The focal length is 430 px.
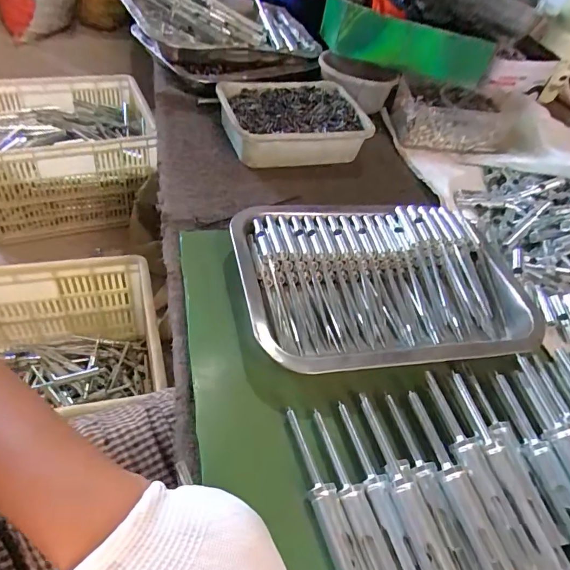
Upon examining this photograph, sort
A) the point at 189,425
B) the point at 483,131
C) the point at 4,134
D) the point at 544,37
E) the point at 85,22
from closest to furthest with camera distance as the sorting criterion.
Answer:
the point at 189,425
the point at 483,131
the point at 544,37
the point at 4,134
the point at 85,22

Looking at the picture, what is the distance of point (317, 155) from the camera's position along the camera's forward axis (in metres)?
0.550

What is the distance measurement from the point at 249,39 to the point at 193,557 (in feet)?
2.264

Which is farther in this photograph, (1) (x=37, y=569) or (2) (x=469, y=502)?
(1) (x=37, y=569)

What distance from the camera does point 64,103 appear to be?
1.132 m

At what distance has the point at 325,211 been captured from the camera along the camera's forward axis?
1.426ft

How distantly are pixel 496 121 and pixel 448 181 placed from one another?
11.9cm

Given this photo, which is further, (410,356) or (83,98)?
(83,98)

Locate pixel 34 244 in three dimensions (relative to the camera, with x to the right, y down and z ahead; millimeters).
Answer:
(-654, -101, 1103)

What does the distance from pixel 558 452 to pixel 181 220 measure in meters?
0.377

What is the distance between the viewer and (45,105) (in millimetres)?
1119

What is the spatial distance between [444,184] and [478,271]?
0.161 m

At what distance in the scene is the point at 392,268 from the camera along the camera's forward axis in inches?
17.02

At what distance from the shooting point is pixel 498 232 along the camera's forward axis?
511 millimetres

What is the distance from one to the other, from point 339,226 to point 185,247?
14.9cm

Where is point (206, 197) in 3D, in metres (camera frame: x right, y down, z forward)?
(-0.085, -0.090, 0.467)

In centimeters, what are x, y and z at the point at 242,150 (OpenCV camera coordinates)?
(-5.2, -15.1, 51.8)

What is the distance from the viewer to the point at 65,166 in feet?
3.298

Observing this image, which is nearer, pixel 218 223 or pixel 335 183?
pixel 218 223

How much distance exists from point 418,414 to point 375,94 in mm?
469

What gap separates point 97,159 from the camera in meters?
1.058

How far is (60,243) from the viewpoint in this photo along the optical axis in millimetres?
1142

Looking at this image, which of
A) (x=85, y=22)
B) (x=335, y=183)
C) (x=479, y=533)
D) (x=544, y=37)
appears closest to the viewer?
(x=479, y=533)
